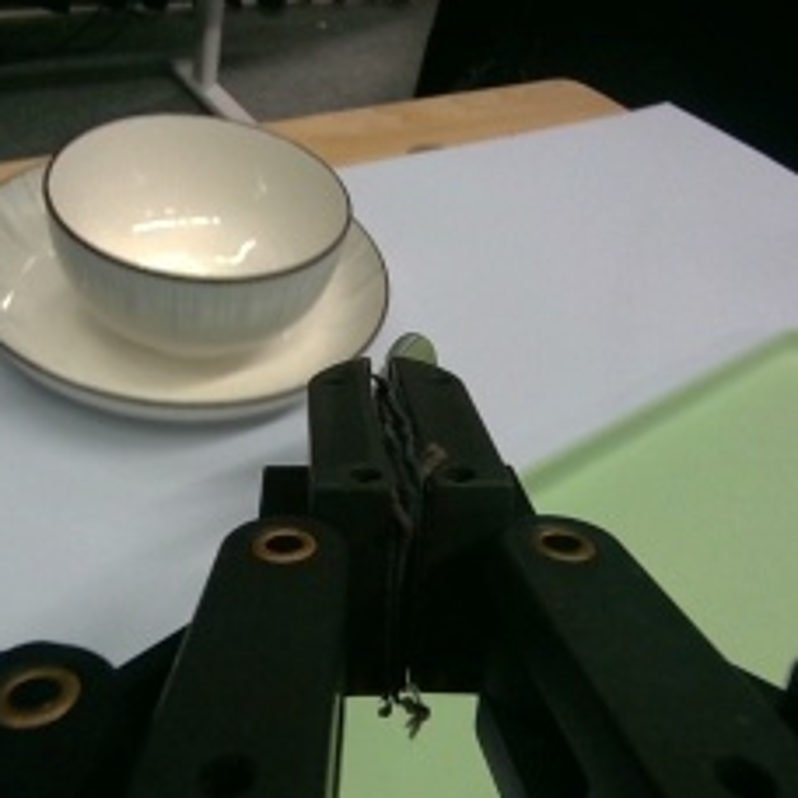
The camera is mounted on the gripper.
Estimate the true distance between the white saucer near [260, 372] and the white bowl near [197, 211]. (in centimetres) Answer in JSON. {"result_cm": 7.9}
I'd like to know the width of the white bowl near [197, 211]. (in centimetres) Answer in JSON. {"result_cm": 10.8}
